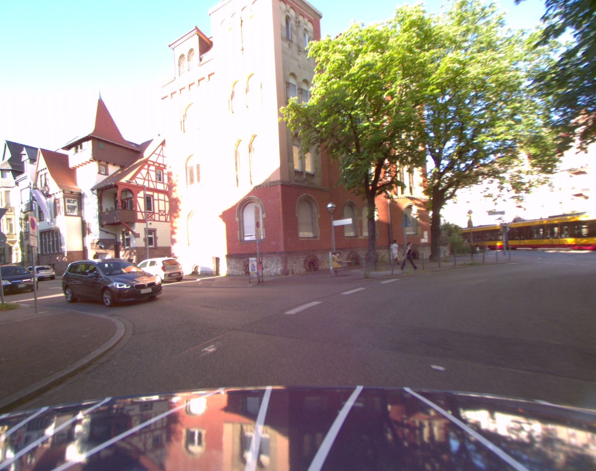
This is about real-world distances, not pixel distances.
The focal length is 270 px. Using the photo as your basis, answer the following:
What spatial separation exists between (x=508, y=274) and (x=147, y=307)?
1566 cm

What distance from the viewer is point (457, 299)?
818cm

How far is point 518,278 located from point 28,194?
45.4 m

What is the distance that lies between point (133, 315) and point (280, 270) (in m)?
8.54

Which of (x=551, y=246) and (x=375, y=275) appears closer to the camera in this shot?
(x=375, y=275)

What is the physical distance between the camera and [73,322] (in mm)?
6698

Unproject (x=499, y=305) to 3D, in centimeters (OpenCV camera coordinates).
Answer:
(510, 182, 735)

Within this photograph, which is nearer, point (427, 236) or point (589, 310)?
point (589, 310)

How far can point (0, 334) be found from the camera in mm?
5486

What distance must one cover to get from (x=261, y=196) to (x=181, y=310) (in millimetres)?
9233

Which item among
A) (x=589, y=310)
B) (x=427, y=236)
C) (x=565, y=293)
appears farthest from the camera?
(x=427, y=236)

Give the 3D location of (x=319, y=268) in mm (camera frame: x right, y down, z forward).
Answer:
(1245, 2064, 16953)

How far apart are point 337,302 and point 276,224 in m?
7.91

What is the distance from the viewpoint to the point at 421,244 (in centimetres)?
2349

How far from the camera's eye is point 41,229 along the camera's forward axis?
92.0ft

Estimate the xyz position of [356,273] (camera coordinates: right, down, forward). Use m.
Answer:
(3.26, 2.21, 15.63)

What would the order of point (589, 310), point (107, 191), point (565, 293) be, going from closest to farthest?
1. point (589, 310)
2. point (565, 293)
3. point (107, 191)

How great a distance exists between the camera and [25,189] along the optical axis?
97.4 ft

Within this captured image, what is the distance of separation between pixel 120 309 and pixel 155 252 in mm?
21940

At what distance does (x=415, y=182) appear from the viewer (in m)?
24.1

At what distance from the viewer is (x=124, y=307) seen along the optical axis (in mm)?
8645

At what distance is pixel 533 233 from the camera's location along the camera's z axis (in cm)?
3512

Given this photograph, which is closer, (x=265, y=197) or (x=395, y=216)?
(x=265, y=197)
